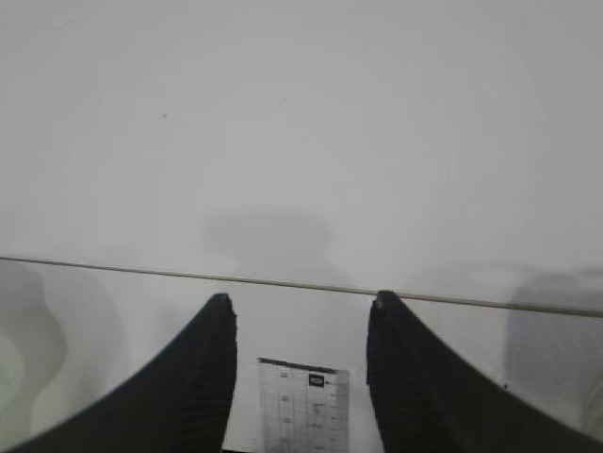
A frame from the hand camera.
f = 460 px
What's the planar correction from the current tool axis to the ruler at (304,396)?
2 millimetres to the right, then 44 millimetres down
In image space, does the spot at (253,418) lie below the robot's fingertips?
yes
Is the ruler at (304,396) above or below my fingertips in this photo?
below
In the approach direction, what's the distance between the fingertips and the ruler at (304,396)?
11 millimetres
